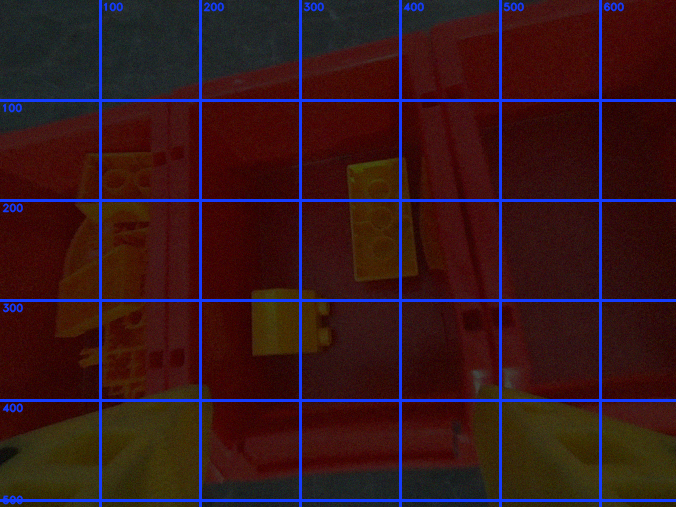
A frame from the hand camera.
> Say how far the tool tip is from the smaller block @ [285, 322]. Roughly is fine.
about 113 mm
